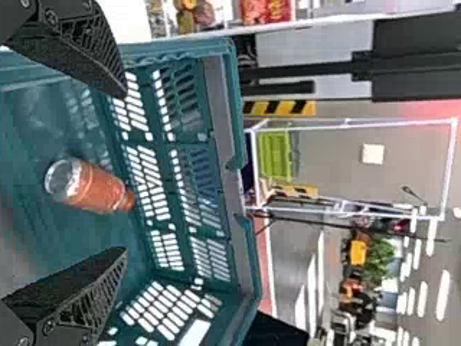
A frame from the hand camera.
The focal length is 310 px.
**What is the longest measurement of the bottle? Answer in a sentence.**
The maximum extent of the bottle is roughly 139 millimetres.

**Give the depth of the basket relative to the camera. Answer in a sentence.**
The scene depth at the basket is 465 millimetres.

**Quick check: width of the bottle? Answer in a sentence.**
The estimated width of the bottle is 64 millimetres.

